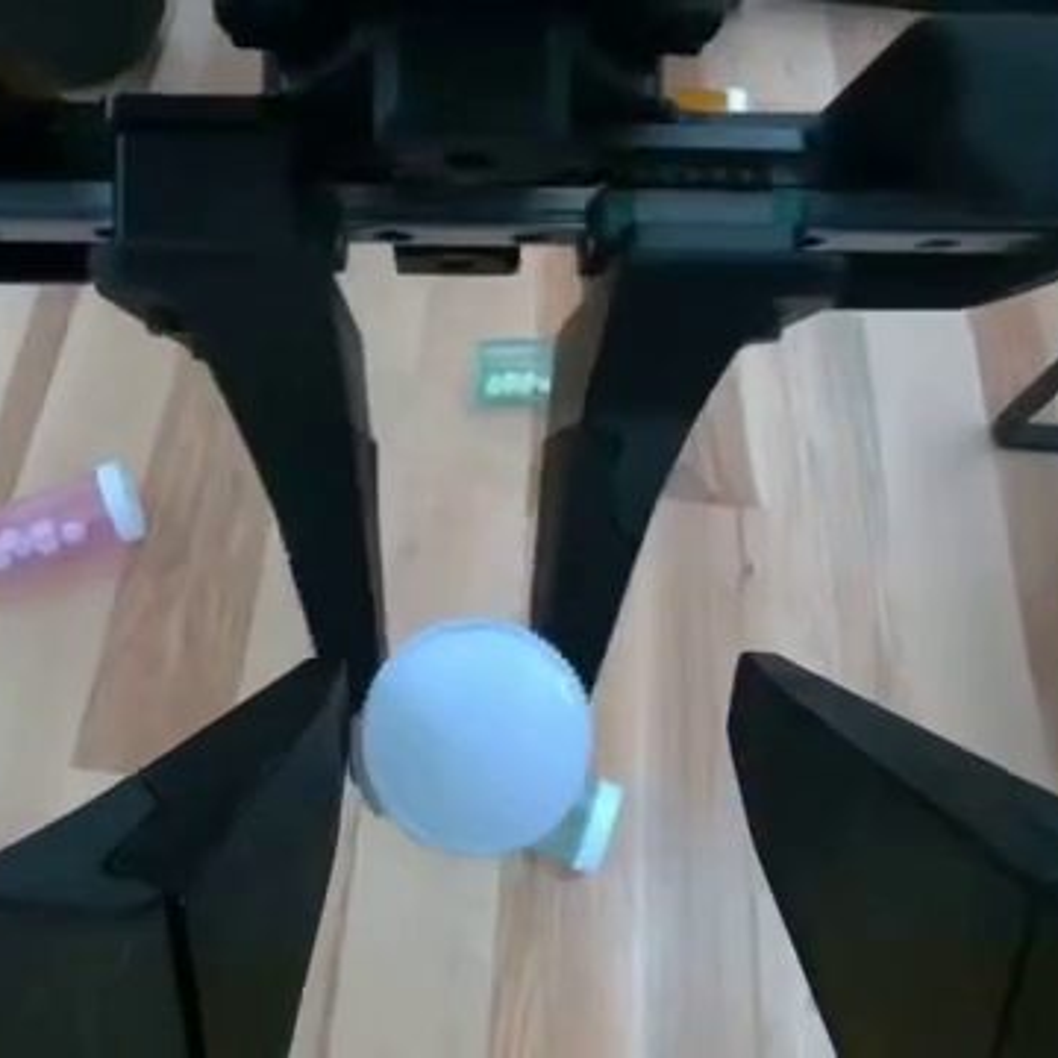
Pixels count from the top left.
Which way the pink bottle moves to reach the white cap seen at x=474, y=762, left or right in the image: right.
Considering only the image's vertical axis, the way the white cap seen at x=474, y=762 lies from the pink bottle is down.
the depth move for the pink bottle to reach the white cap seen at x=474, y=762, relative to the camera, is closer
